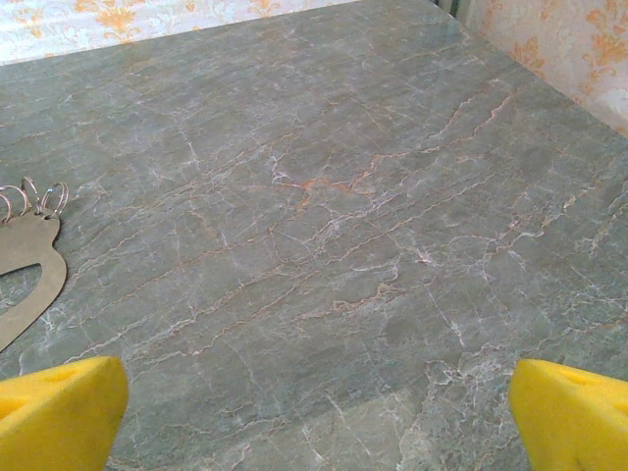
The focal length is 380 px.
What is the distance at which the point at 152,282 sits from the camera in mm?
193

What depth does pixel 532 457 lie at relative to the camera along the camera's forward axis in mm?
85

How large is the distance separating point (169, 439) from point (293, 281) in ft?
0.275

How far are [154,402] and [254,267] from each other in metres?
0.074

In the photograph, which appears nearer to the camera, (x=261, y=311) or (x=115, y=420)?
(x=115, y=420)

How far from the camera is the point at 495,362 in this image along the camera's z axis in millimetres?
159

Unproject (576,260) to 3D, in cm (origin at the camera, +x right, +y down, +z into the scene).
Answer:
(12.9, 1.4, 19.0)

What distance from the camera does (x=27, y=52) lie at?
358 millimetres

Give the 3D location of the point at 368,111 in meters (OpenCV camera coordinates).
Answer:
(0.037, -0.089, 0.281)

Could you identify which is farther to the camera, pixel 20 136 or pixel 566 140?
pixel 20 136

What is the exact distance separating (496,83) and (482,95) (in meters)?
0.022

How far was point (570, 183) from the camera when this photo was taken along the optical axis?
0.225 metres

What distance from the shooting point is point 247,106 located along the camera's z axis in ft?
0.960

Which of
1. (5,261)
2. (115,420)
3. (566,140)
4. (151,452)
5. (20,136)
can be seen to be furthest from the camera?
(20,136)

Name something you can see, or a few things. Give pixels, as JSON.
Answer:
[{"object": "keyring", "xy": [29, 275]}]

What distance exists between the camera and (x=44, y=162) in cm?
26.0

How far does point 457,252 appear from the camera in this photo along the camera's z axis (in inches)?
7.74

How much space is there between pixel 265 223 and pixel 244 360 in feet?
0.257
